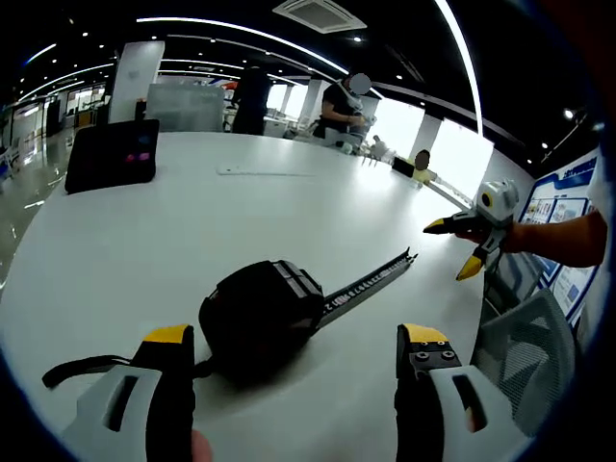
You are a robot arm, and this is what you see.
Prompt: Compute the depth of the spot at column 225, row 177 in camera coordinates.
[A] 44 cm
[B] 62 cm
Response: A

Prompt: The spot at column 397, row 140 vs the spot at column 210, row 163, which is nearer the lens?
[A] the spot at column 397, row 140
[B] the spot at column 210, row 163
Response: B

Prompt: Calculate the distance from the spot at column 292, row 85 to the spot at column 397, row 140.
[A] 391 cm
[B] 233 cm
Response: A

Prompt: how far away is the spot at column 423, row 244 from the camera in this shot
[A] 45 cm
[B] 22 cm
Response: A

